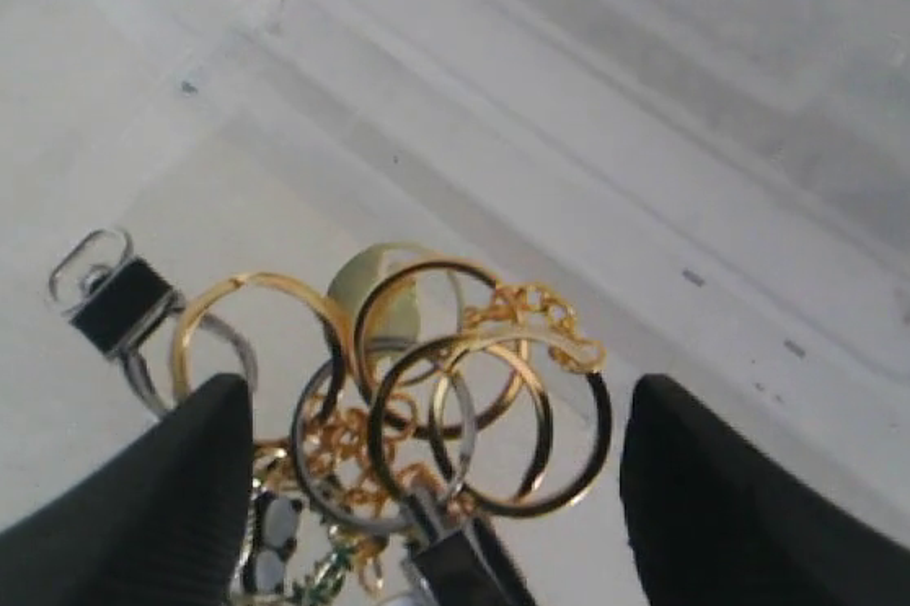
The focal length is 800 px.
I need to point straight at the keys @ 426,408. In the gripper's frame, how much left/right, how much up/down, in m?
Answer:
left: 0.005 m, then down: 0.024 m
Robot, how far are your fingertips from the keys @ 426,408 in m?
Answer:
0.048 m
